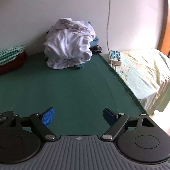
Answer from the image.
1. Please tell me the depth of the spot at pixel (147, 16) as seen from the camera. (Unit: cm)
about 58.5 centimetres
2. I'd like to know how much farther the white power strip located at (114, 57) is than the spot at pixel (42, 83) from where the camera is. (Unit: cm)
about 29.2 centimetres
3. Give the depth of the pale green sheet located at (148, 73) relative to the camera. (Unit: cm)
about 57.2 centimetres
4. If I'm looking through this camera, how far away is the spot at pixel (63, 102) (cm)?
about 28.3 centimetres
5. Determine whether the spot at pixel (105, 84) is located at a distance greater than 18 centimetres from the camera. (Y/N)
Y
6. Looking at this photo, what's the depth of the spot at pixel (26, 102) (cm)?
about 28.7 centimetres
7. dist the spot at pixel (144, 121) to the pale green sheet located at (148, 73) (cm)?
about 63.8 centimetres
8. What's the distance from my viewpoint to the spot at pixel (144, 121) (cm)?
about 7.9 centimetres
